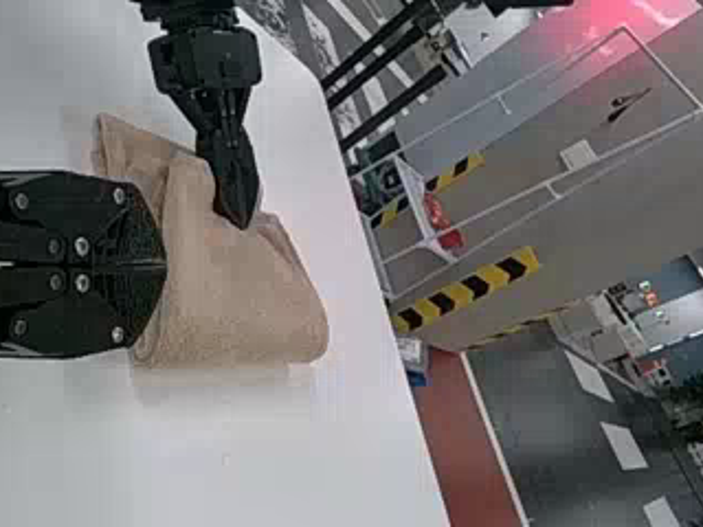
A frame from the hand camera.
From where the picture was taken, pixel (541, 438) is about 3.78 metres away.
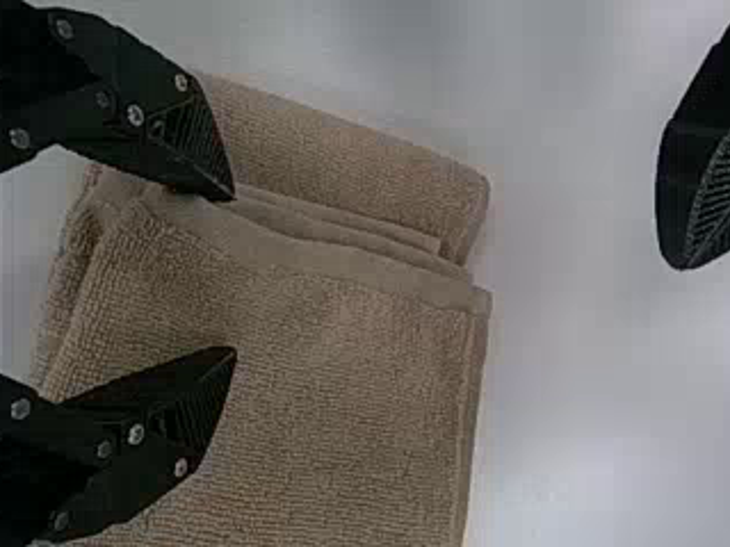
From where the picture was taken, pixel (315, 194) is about 0.24 metres away.
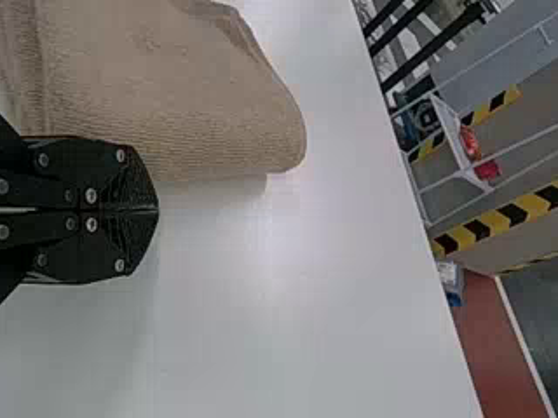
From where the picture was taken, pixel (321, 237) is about 0.32 metres away.
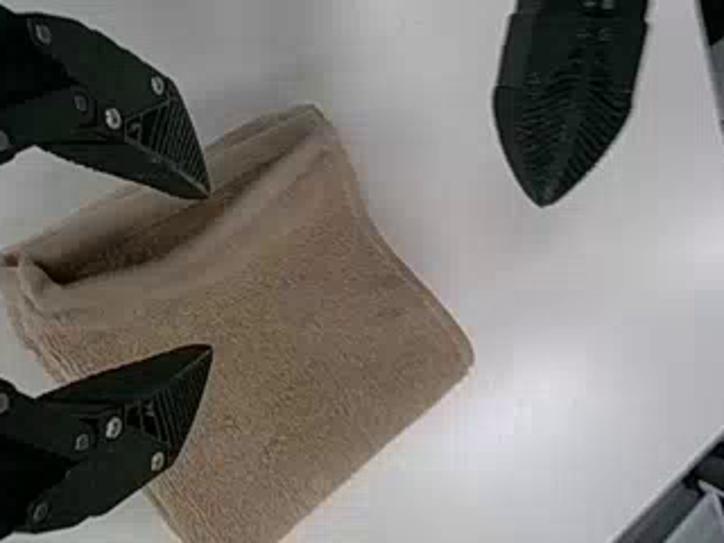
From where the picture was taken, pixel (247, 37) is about 0.29 metres away.
